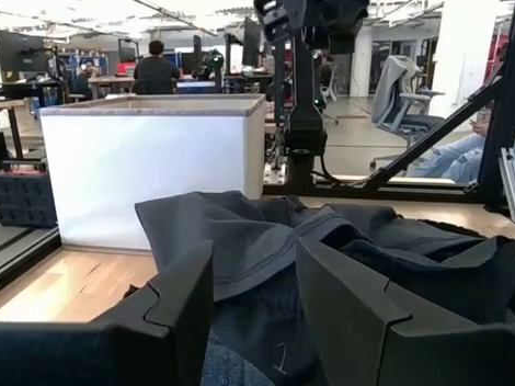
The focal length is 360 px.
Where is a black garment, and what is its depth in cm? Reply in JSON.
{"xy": [155, 71], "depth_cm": 346.8}
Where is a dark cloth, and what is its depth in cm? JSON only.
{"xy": [461, 285], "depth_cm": 26.1}
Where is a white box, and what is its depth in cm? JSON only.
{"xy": [140, 148], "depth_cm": 47.9}
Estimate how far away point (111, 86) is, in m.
4.303
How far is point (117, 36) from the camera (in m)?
4.870
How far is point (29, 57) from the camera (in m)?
4.404
